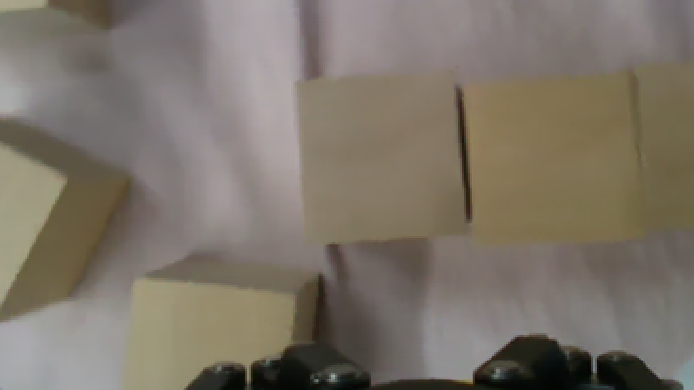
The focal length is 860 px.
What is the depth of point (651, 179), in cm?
30.3
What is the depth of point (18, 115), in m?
0.370
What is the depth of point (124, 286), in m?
0.363
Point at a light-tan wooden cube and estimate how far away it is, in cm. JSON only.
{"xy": [383, 174], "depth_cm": 30.7}
